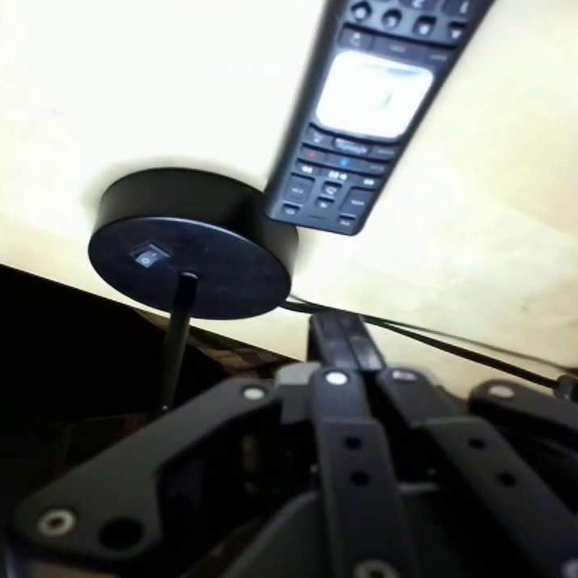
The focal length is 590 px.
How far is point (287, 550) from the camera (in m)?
0.083
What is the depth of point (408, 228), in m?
0.316
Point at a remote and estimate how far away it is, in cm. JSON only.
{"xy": [369, 103], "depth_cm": 20.9}
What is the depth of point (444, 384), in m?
0.515
